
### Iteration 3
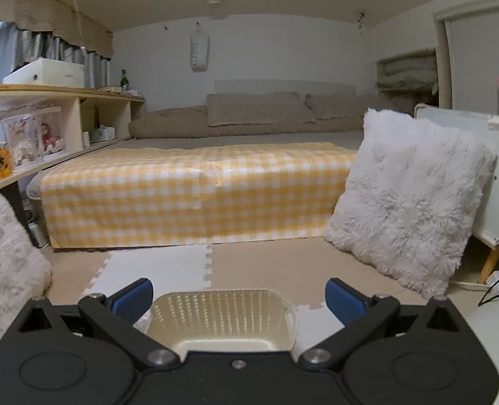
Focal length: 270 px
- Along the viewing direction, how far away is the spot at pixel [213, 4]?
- around 150 cm
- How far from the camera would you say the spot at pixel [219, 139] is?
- around 166 cm
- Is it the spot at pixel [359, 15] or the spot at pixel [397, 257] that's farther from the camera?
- the spot at pixel [359, 15]
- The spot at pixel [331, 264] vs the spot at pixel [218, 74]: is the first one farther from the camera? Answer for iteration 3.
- no

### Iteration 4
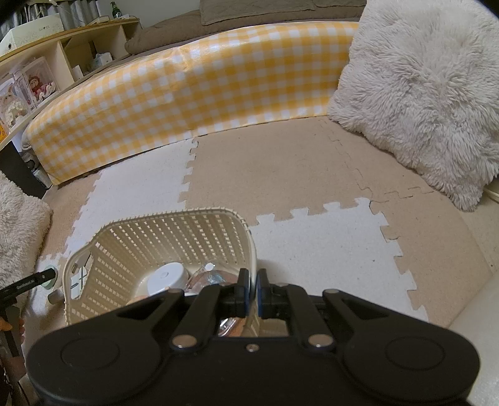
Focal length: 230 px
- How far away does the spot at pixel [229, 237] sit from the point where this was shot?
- around 23 cm
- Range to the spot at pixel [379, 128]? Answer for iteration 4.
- around 34 cm
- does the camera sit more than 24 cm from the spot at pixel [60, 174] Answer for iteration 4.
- yes
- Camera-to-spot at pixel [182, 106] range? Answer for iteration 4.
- around 45 cm
